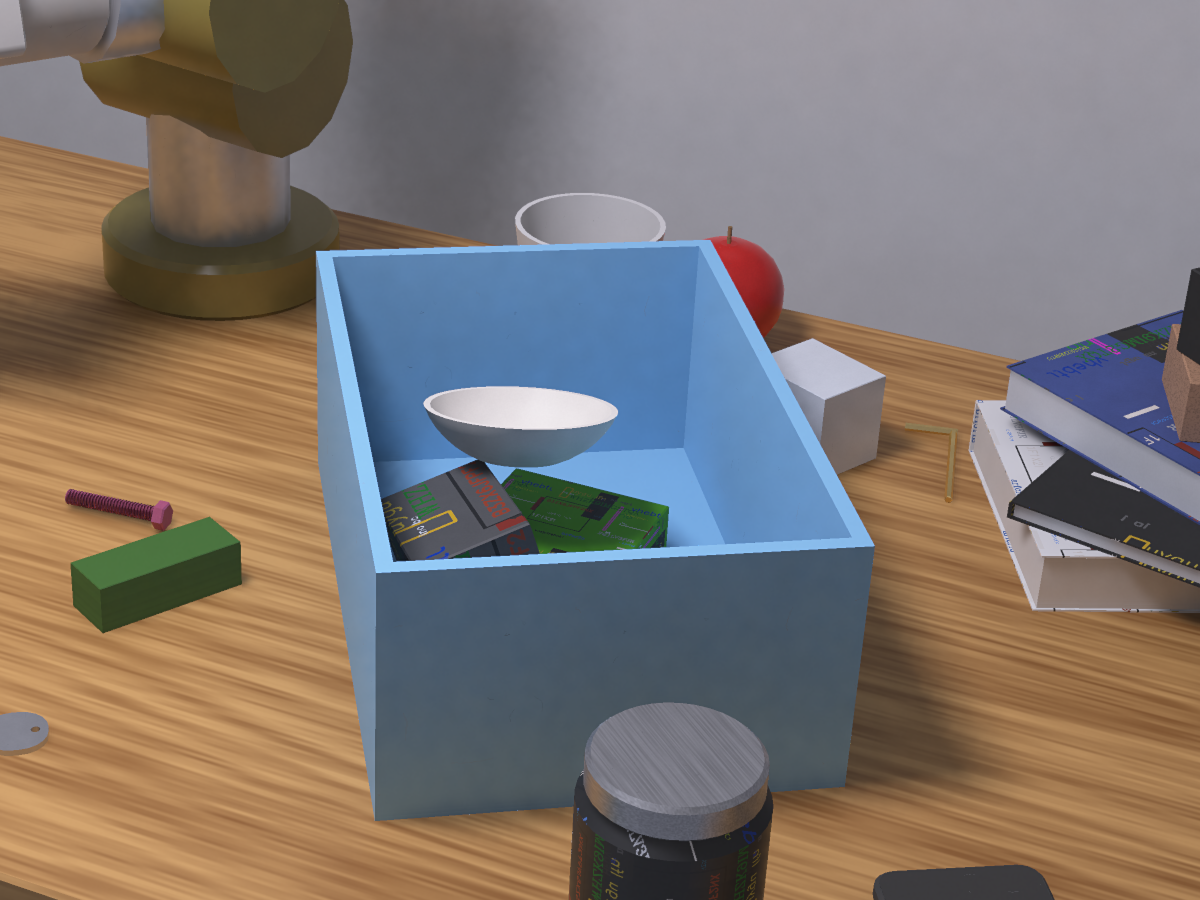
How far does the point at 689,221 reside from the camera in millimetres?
1702

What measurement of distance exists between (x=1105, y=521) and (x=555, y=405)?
0.269 meters

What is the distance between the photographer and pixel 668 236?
171.4 cm

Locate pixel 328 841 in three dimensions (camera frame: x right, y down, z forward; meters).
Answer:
(-0.110, 0.158, 0.952)

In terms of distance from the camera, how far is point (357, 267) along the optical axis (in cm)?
116.4

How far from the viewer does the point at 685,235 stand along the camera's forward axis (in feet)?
5.603

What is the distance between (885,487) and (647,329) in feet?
0.492

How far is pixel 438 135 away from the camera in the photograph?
175.2 centimetres

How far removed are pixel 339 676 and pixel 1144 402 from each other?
1.410ft

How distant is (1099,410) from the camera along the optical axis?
1173mm

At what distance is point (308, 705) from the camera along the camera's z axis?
3.391 ft

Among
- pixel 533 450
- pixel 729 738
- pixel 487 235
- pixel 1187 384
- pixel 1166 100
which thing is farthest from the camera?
pixel 487 235

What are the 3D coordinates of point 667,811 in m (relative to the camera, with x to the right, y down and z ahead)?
(0.023, 0.125, 0.816)

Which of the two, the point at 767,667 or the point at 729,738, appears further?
the point at 767,667

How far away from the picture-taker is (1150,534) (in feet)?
3.672

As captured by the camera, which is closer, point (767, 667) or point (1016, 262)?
point (767, 667)

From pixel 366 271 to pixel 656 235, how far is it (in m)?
0.186
